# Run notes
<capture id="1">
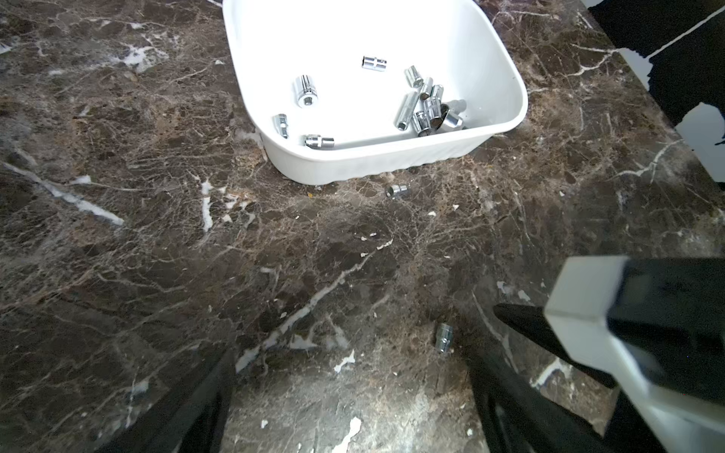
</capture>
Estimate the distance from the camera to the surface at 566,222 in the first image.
Around 284mm.
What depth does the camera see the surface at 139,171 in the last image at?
Around 191mm.
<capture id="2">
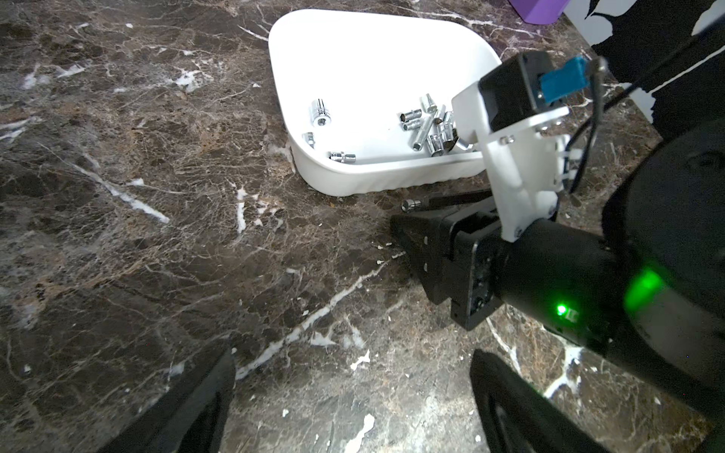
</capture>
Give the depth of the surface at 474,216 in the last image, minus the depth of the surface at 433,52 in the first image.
-116mm.
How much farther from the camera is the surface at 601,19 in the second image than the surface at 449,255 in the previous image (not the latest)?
274mm.
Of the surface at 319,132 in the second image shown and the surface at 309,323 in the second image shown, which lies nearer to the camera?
The surface at 309,323 in the second image shown.
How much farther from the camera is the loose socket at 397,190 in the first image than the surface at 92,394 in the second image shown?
87mm.
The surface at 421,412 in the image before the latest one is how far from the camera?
Around 185mm.
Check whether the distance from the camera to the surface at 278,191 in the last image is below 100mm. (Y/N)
N.
